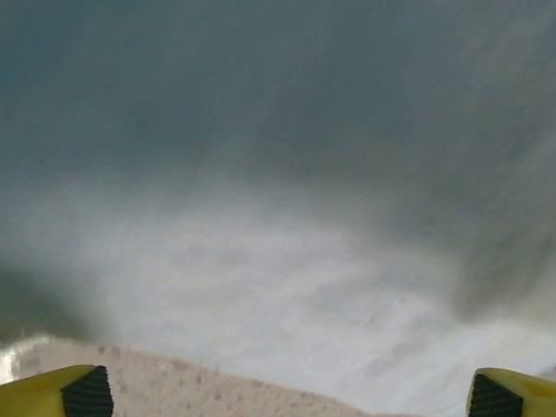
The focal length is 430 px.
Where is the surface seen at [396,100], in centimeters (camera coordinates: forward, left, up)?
(9.0, -2.5, 2.2)

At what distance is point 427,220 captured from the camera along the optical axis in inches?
4.36

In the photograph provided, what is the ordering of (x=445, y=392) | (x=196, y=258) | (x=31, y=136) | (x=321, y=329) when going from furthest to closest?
(x=445, y=392) → (x=321, y=329) → (x=196, y=258) → (x=31, y=136)

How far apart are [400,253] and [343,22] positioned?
6.1cm

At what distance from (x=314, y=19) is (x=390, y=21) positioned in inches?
0.59

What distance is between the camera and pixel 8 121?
0.237 feet

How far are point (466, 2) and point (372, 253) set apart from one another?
0.195 ft

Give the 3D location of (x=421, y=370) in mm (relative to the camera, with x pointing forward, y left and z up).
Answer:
(150, -51, -58)

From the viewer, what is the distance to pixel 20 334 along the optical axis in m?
0.10

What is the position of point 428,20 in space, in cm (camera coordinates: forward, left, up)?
(8.3, -2.9, 3.6)

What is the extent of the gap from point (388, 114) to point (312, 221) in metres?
0.03

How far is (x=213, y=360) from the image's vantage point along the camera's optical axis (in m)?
0.12

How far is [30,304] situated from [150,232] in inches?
1.22

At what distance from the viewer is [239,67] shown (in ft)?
0.26

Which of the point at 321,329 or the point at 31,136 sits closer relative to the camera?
the point at 31,136

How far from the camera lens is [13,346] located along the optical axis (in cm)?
9.6

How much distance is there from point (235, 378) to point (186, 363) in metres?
0.02

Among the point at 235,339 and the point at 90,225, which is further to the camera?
the point at 235,339

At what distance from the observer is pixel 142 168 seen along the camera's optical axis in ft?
0.27

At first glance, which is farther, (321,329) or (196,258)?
(321,329)

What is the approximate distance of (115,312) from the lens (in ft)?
0.33

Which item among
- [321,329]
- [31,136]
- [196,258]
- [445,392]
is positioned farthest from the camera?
[445,392]

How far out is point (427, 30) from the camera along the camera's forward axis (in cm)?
8.4
